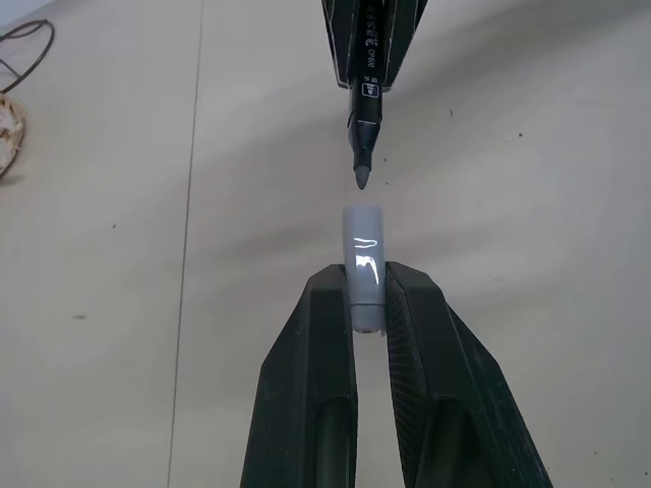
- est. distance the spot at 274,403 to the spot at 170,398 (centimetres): 19
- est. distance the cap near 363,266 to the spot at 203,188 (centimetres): 22
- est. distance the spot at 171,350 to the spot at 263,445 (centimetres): 20
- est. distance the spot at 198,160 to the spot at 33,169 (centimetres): 20
